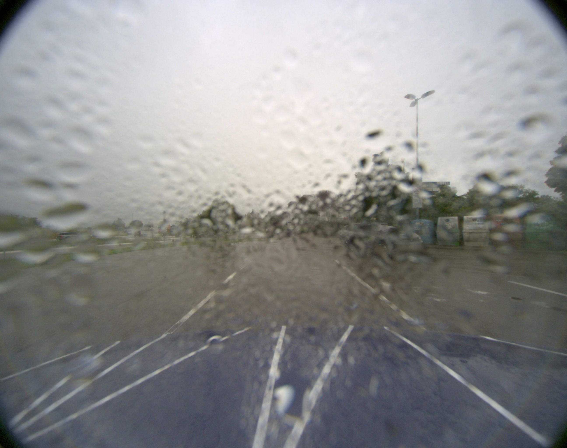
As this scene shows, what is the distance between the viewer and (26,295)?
505 centimetres

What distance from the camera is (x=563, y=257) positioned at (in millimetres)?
8020

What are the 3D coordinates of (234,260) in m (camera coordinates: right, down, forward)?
(-2.43, 1.66, 9.60)

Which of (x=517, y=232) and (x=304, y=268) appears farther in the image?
(x=517, y=232)

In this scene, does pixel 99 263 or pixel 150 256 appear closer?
pixel 99 263

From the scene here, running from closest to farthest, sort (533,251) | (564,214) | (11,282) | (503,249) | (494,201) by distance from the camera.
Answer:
(11,282), (564,214), (533,251), (503,249), (494,201)

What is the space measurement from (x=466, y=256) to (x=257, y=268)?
979 cm

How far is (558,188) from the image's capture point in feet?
38.8

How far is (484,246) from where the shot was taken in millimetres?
10554

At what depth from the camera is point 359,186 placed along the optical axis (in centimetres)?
1700

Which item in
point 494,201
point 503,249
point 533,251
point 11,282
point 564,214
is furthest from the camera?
point 494,201

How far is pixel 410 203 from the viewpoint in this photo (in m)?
16.7

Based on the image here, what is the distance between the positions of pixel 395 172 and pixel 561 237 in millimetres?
9833

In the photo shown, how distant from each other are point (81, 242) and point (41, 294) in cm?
3108

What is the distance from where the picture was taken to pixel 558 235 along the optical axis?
842cm

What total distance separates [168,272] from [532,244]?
15997 mm

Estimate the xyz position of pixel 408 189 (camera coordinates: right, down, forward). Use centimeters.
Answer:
(1066, -313, 1716)

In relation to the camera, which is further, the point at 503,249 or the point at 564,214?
the point at 503,249

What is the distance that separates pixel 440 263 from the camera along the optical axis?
11.6 metres

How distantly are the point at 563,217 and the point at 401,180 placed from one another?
30.9 ft

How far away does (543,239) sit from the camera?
353 inches

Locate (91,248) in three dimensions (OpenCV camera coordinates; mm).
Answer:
(-22945, 2681, 23713)

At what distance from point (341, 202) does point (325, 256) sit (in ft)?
186
